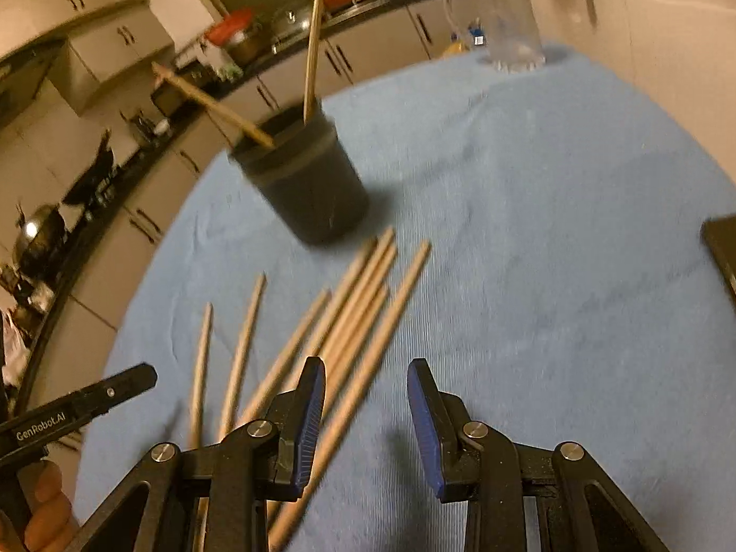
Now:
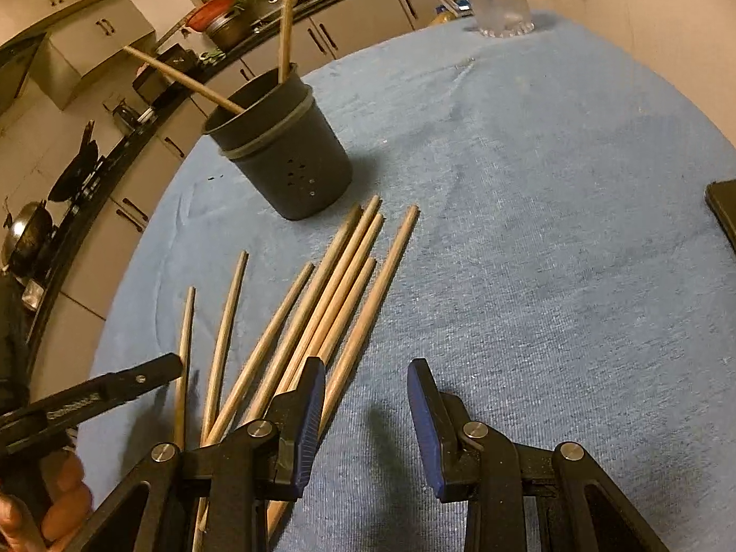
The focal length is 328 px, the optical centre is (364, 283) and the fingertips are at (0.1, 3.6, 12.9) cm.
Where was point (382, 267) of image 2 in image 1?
[395, 297]
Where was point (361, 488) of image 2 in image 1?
[369, 498]
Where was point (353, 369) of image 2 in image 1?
[366, 390]
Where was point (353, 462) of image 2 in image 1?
[364, 475]
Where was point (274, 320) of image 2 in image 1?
[291, 342]
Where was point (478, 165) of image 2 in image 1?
[487, 202]
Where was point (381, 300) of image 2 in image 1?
[394, 328]
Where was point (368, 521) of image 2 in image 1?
[376, 529]
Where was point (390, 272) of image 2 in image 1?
[402, 302]
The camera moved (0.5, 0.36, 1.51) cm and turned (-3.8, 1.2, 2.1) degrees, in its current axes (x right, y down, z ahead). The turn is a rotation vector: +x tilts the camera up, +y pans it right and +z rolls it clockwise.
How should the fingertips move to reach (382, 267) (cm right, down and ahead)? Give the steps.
Match in image 1: (395, 297)
Lens distortion: small
Without the rotation = (395, 297) rotated by (3.8, -1.2, -2.1) degrees = (388, 274)
Parallax in y = 274 - 267 = 7 px, too small to triangulate
Depth by eye ≈ 19.2 cm
Right of the camera = (x - centre x) * depth / focal length = (382 - 364) * 19.2 / 328 = 1.1 cm
Down from the camera = (y - centre y) * depth / focal length = (267 - 283) * 19.2 / 328 = -0.9 cm
Offset = (right, down, depth) - fingertips = (1.1, -0.9, 19.2) - (0.1, 3.6, 12.9) = (1.0, -4.5, 6.3) cm
Between the fingers? no
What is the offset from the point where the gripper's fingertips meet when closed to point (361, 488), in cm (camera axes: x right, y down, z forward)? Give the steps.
Match in image 1: (369, 498)
Lens distortion: too large to triangulate
Depth by eye ≈ 13.3 cm
Right of the camera ≈ -0.1 cm
Down from the camera ≈ 9.7 cm
Offset = (right, down, depth) - fingertips = (-0.1, 9.7, 13.3) - (0.1, 3.6, 12.9) = (-0.2, 6.1, 0.4) cm
Between the fingers? no
